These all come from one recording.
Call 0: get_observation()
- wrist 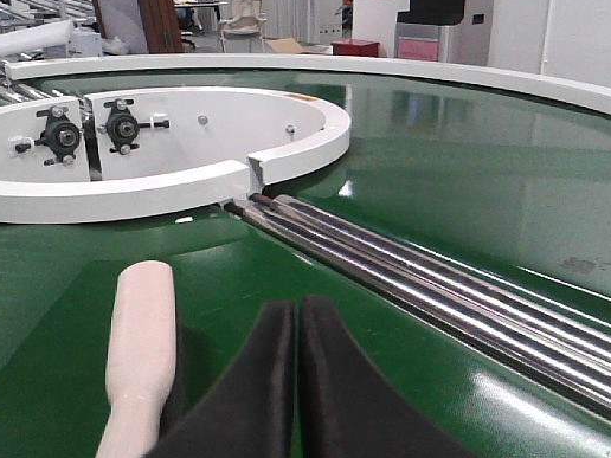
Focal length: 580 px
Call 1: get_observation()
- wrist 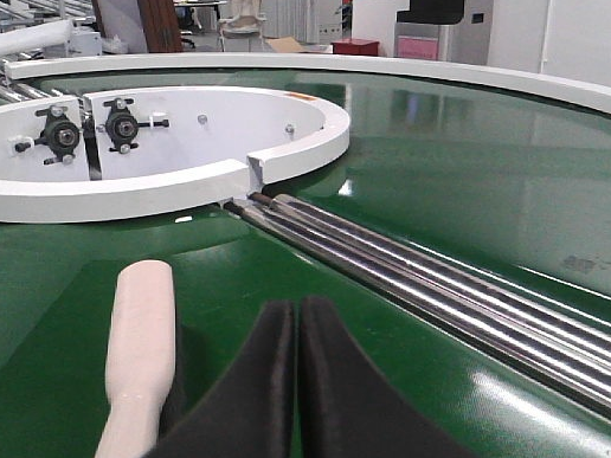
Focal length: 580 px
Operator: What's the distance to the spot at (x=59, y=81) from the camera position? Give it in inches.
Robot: Approximately 57.9 in.
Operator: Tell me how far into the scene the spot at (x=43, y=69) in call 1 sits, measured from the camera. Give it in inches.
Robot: About 59.1 in.
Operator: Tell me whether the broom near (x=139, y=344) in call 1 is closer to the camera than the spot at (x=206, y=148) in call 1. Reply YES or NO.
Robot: YES
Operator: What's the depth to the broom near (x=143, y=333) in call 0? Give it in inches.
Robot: Roughly 13.2 in.
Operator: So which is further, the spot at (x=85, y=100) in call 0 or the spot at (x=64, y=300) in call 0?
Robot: The spot at (x=85, y=100) in call 0 is further.
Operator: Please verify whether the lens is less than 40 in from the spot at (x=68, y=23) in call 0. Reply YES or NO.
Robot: NO
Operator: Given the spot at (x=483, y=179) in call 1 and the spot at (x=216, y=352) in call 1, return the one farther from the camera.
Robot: The spot at (x=483, y=179) in call 1, by depth.
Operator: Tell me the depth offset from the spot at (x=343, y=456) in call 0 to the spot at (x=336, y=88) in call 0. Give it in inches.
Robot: 51.0 in more distance.
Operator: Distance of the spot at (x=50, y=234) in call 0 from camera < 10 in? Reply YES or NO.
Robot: NO
